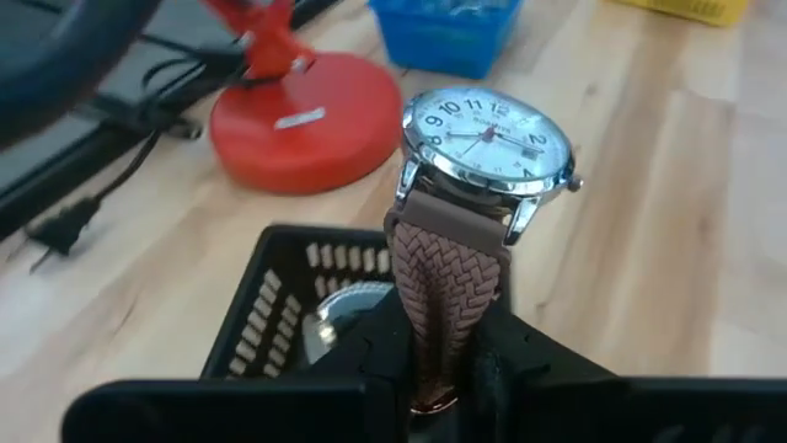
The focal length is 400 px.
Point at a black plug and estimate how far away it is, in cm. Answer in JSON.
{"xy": [55, 233], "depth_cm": 23.8}
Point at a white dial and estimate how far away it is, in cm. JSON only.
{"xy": [476, 124], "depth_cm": 7.6}
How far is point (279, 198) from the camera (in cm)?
27.1
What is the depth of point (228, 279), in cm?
23.3
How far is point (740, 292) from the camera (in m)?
0.209
